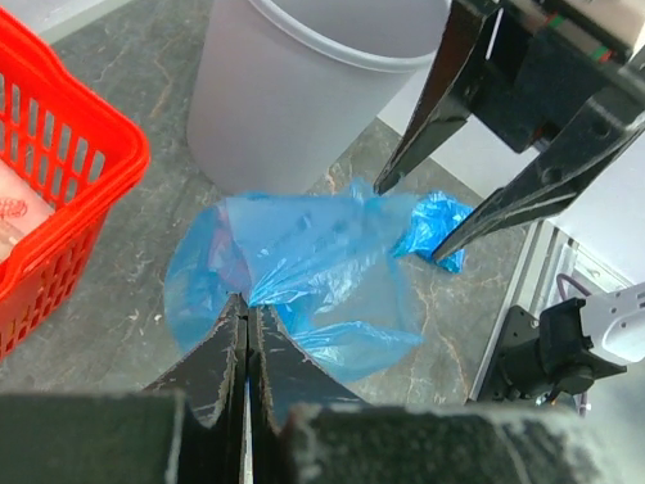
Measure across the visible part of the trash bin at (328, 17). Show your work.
Real size ≈ 20.6 cm
Edge pixels: (205, 44), (407, 79)
Apparent size = √((407 − 205)² + (79 − 44)²) = 205 px
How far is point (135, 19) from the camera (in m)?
0.741
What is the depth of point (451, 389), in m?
0.615
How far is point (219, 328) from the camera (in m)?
0.112
